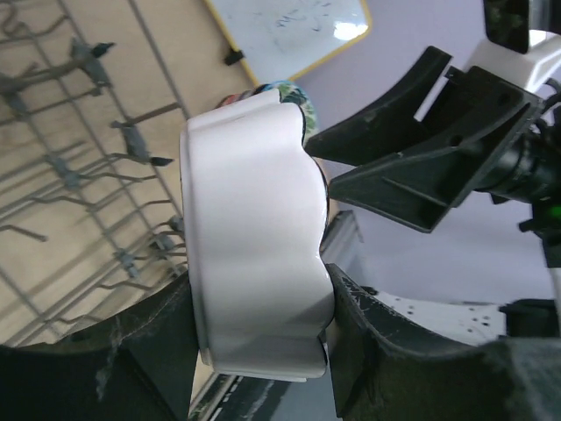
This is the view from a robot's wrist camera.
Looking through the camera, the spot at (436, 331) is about 50.1 cm away.
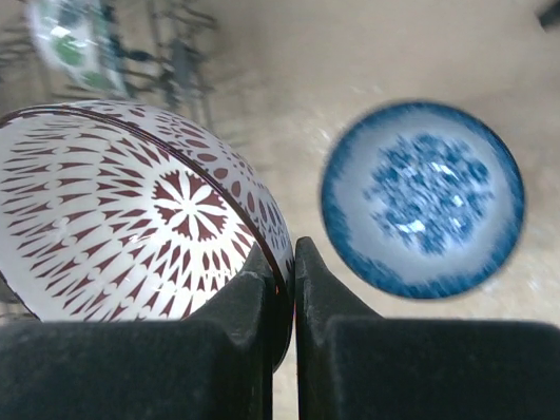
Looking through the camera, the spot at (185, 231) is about 17.6 cm away.
